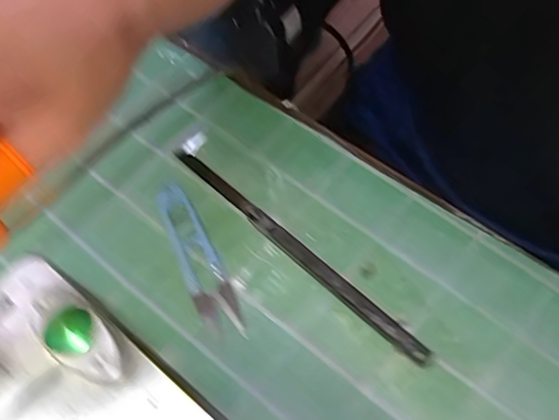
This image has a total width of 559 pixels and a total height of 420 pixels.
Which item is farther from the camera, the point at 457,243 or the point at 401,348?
the point at 457,243

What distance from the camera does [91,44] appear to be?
0.228 m

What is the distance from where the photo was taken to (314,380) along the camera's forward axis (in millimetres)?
298

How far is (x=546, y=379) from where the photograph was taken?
286mm

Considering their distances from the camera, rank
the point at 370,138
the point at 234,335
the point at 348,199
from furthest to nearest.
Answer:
the point at 370,138 > the point at 348,199 > the point at 234,335

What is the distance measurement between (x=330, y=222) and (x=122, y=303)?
5.31 inches

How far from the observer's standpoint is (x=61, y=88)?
218 millimetres

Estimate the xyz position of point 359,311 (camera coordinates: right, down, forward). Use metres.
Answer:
(0.046, 0.058, 0.310)

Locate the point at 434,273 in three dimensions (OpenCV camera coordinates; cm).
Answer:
(9.3, 3.8, 32.3)

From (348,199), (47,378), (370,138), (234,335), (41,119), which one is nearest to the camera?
(41,119)

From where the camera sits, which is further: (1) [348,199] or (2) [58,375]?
(1) [348,199]

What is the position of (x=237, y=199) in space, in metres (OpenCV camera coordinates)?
(-0.027, -0.007, 0.341)

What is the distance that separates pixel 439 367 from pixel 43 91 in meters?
0.238

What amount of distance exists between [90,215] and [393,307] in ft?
0.631

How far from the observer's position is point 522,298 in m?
0.310

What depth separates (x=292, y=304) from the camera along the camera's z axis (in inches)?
12.41

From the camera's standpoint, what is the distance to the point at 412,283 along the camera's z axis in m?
0.319

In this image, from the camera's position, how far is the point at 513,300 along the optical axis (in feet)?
1.016

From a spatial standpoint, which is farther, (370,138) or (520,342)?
(370,138)

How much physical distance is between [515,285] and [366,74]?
0.777 feet

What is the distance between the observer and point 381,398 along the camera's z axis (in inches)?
11.43

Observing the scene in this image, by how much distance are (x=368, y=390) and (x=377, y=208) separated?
11.1 centimetres

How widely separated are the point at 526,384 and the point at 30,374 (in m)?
0.260
